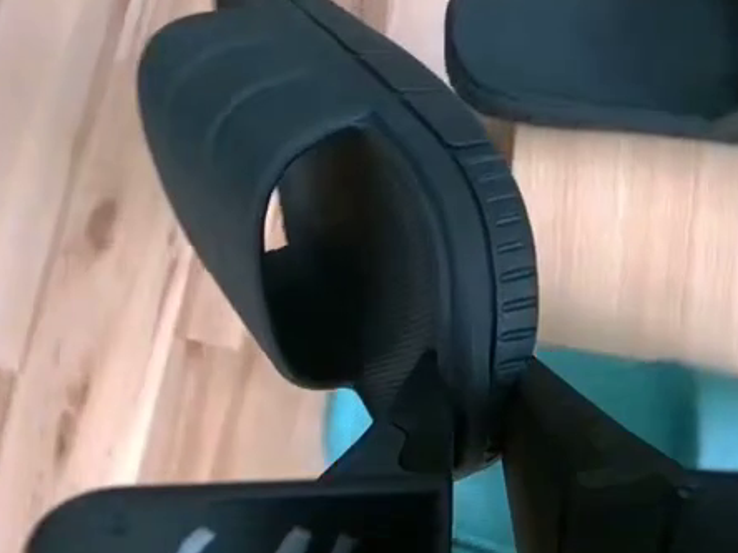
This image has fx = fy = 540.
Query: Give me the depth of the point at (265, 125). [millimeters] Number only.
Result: 110
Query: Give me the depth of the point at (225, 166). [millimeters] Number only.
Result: 118
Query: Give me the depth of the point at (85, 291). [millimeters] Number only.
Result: 352
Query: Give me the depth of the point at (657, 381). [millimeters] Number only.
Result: 205
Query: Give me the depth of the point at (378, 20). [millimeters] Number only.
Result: 336
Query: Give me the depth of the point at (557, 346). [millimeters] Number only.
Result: 239
